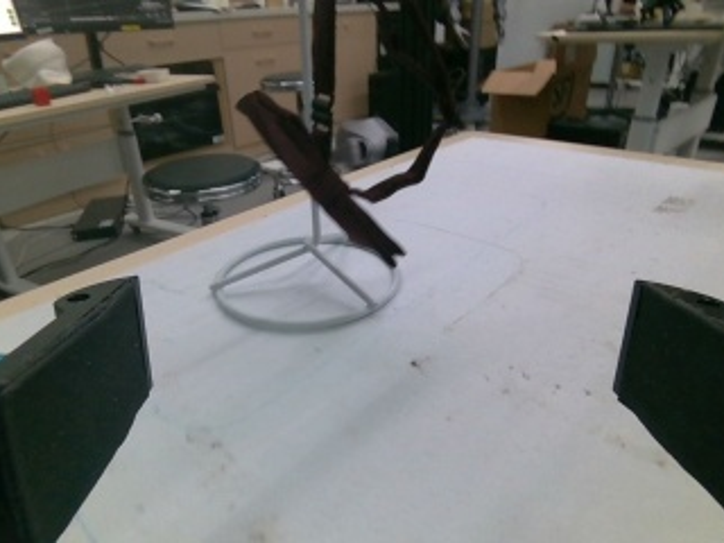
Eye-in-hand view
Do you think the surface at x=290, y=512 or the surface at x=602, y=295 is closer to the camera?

the surface at x=290, y=512

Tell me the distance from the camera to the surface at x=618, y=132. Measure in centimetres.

approx. 215.3 cm

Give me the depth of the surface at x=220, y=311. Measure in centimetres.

approx. 32.8 cm

